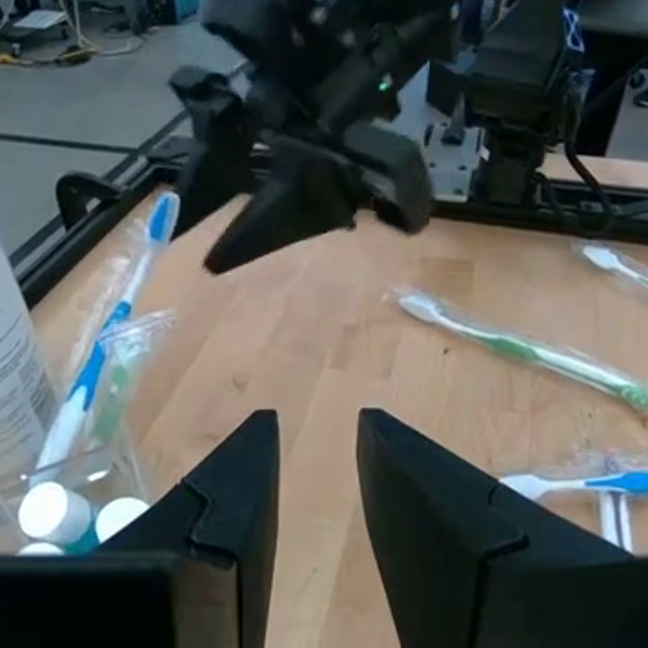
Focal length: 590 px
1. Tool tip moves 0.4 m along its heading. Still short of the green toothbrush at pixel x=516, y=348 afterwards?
no
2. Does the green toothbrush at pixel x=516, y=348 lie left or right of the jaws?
right
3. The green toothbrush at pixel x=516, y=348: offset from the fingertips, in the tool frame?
0.172 m right, then 0.103 m down, then 0.294 m forward
